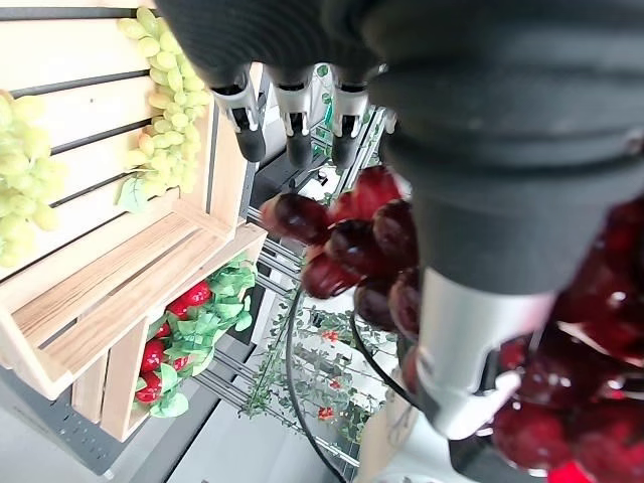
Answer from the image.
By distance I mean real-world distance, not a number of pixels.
* **the point at column 342, row 93 → the point at column 452, row 418 length:** 12.6 centimeters.
* **camera depth of the point at column 126, row 274:** 42.8 centimeters.
* **depth of the point at column 70, row 242:** 38.3 centimeters.
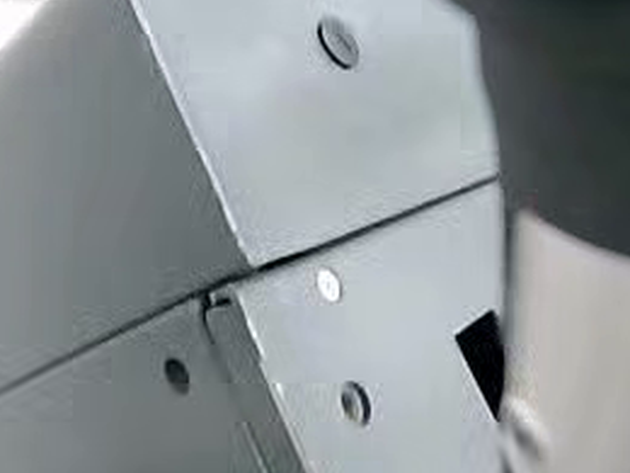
* **the point at column 536, row 280 → the point at column 267, row 430 length:** 13.5 centimeters.
* **camera depth of the point at column 66, row 146:** 23.9 centimeters.
* **depth of the point at column 592, row 406:** 8.0 centimeters.
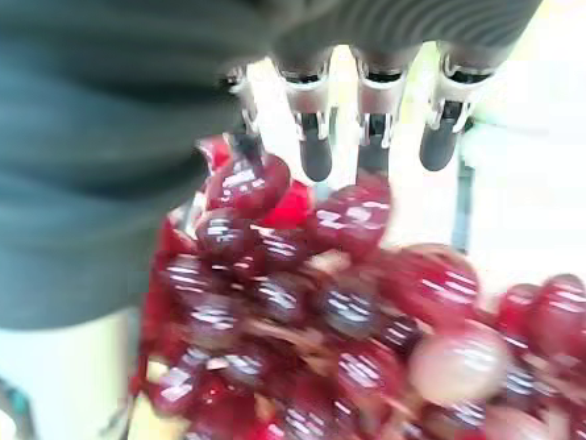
* **the point at column 99, row 353 → the point at column 357, row 198 length:** 8.2 centimeters.
* **camera depth of the point at column 123, row 414:** 7.7 centimeters.
* **depth of the point at column 335, row 21:** 7.4 centimeters.
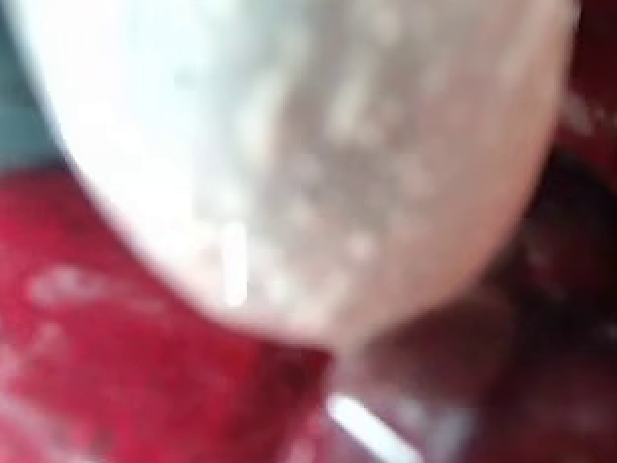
* **the point at column 386, row 416 → the point at column 133, row 270 length:** 3.1 centimeters.
* **camera depth of the point at column 145, row 192:** 6.3 centimeters.
* **depth of the point at column 386, row 416:** 6.0 centimeters.
